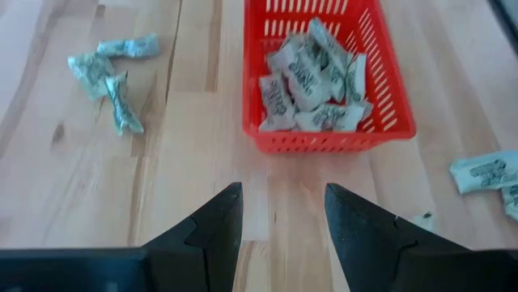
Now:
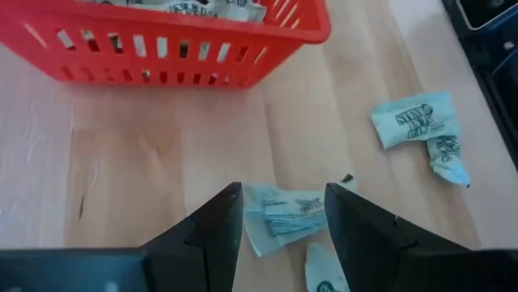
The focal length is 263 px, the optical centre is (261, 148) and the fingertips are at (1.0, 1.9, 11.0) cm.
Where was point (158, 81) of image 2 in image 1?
[310, 151]
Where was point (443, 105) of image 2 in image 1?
[514, 161]
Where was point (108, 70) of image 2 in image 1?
[287, 148]
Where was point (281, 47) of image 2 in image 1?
[382, 138]
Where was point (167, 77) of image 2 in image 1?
[315, 149]
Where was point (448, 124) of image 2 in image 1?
out of view
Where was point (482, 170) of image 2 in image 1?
out of view
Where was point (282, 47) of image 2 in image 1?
[384, 138]
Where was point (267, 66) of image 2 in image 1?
[374, 144]
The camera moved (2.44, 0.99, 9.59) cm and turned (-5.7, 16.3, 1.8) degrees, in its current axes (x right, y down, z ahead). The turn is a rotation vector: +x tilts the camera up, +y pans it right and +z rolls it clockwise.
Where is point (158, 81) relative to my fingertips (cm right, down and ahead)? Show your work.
Match in image 1: (310, 151)
Lens distortion: small
Without the rotation = (310, 151) rotated by (5.7, -16.3, -1.8) degrees = (234, 124)
Parallax in x = 234 - 158 = 76 px
Pixels from centre = 234 - 261 = -27 px
Depth = (focal length · move right - pixels from centre · move ahead) / parallax = (263 · 2.44 - (-27) · 9.59) / 76 = (641.72 - (-258.93)) / 76 = 900.65 / 76 = 11.9 cm
Right of the camera = (x - centre x) · depth / focal length = (158 - 261) · 11.9 / 263 = -4.7 cm
Down from the camera = (y - centre y) · depth / focal length = (81 - 148) · 11.9 / 263 = -3.0 cm
From the fingertips = (right, down, depth) - fingertips = (-4.7, -3.0, 11.9) - (1.0, 1.9, 11.0) = (-5.7, -4.9, 0.9) cm
Would the fingertips close on that exact spot? no
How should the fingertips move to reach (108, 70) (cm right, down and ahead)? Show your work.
Match in image 1: (287, 148)
Lens distortion: small
Without the rotation = (287, 148) rotated by (5.7, -16.3, -1.8) degrees = (211, 122)
Parallax in x = 211 - 108 = 103 px
Pixels from centre = 211 - 261 = -50 px
Depth = (focal length · move right - pixels from centre · move ahead) / parallax = (263 · 2.44 - (-50) · 9.59) / 103 = (641.72 - (-479.5)) / 103 = 1121.22 / 103 = 10.9 cm
Right of the camera = (x - centre x) · depth / focal length = (108 - 261) · 10.9 / 263 = -6.3 cm
Down from the camera = (y - centre y) · depth / focal length = (70 - 148) · 10.9 / 263 = -3.2 cm
From the fingertips = (right, down, depth) - fingertips = (-6.3, -3.2, 10.9) - (1.0, 1.9, 11.0) = (-7.3, -5.1, -0.1) cm
Would the fingertips close on that exact spot? no
